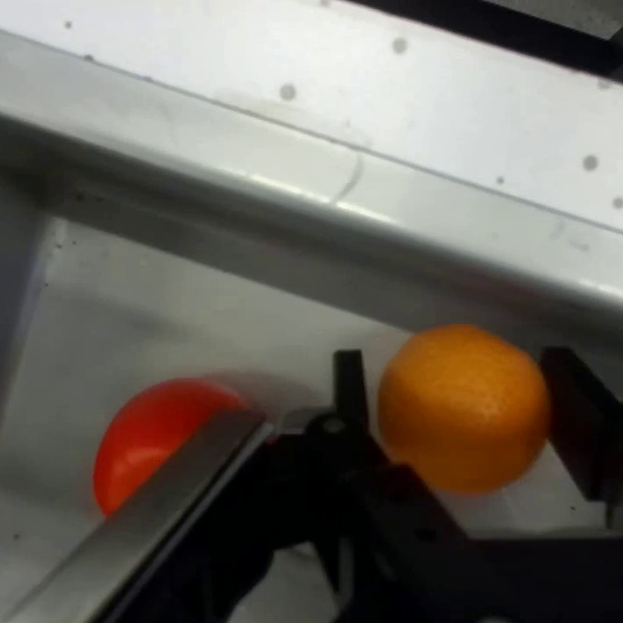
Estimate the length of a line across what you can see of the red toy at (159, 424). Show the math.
Physical span ≈ 3.8 cm
Endpoints: (92, 478), (214, 382)
Span in the image = √((214 - 92)² + (478 - 382)²) = 155 px
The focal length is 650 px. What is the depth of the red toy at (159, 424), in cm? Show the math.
Depth = focal length · physical span / span in the image = 650 · 3.8 / 155 = 15.9 cm
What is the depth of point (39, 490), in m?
0.192
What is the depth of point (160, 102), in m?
0.120
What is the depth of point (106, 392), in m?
0.190
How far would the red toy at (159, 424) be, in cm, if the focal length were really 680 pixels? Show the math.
Depth = focal length · physical span / span in the image = 680 · 3.8 / 155 = 16.7 cm
